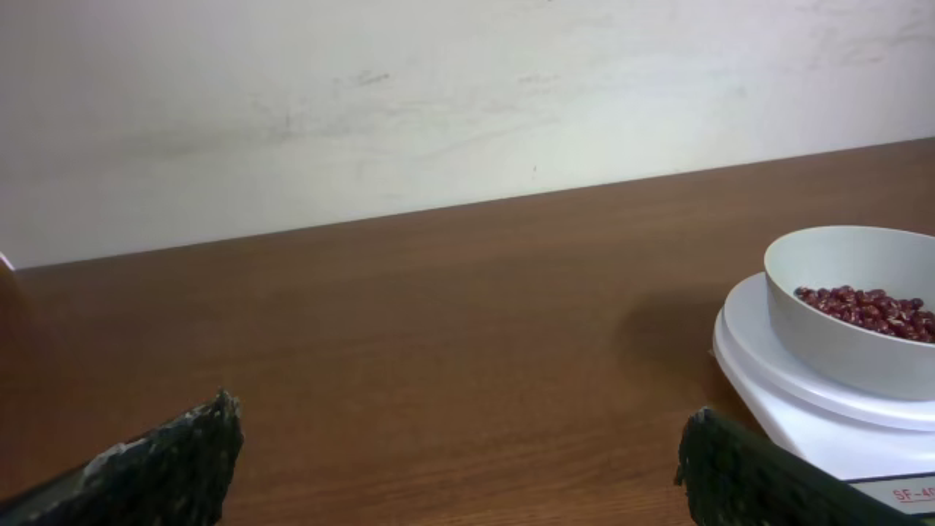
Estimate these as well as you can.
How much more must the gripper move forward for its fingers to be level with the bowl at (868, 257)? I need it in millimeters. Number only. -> 205
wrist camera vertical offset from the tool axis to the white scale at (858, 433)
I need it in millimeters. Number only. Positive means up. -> -118
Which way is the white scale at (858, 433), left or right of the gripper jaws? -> right
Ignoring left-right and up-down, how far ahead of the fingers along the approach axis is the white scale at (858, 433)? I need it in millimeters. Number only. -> 114
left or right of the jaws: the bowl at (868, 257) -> right
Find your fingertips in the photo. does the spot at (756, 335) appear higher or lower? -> higher
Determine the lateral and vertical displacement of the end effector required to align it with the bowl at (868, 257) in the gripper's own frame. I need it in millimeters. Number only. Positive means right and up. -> 260, -58
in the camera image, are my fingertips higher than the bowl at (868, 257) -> no
